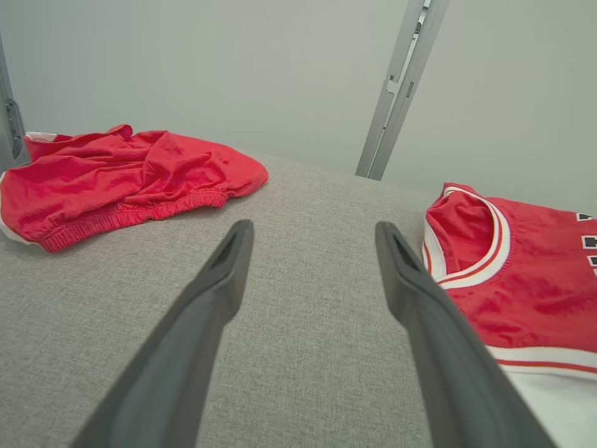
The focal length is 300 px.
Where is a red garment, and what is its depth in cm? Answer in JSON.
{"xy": [107, 181], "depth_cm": 30.1}
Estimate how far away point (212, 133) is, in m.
0.816
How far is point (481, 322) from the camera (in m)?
0.238
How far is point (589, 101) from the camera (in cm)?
67.4
